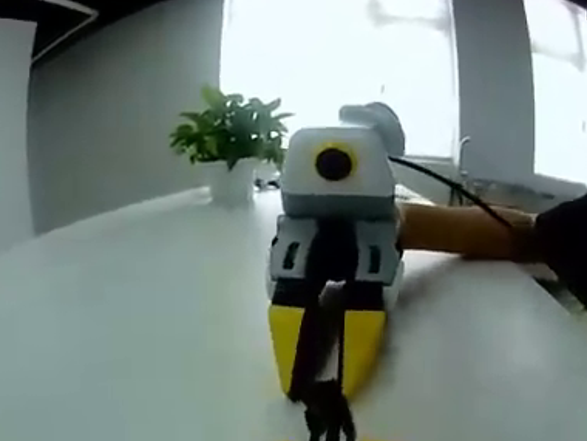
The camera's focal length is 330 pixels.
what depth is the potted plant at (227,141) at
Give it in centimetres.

90.0

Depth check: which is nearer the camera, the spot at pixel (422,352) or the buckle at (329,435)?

buckle at (329,435)

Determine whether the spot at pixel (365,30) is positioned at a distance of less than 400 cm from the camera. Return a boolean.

true

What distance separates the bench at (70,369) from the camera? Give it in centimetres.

16.5

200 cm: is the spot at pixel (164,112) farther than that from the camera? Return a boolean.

true

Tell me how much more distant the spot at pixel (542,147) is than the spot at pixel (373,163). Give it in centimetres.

178.2

